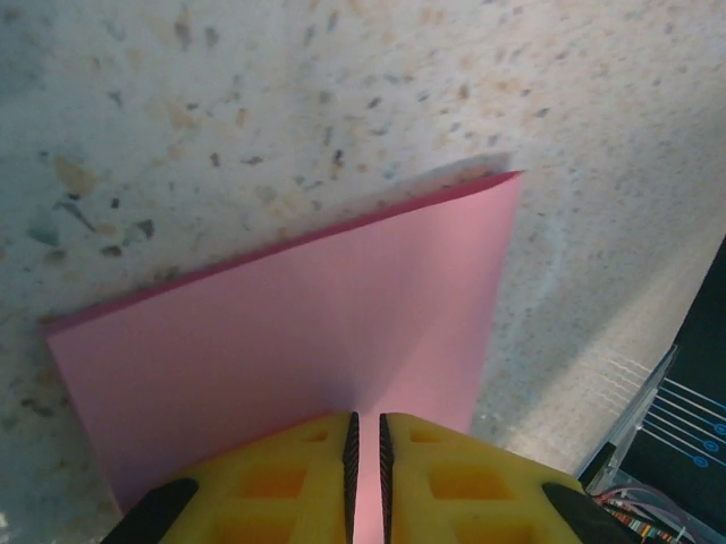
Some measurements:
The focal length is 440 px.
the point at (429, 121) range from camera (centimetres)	8
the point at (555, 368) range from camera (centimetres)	21
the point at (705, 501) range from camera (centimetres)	67
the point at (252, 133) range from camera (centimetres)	6
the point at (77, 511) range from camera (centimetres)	6
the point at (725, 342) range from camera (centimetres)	58
